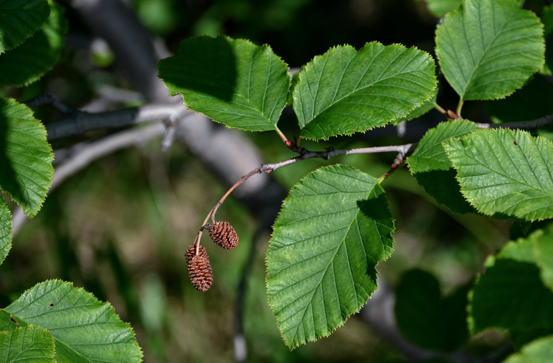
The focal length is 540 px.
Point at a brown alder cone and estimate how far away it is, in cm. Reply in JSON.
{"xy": [200, 272], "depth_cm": 18.2}
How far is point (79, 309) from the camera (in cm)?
18.3
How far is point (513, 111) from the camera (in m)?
0.223
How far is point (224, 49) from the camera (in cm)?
19.2
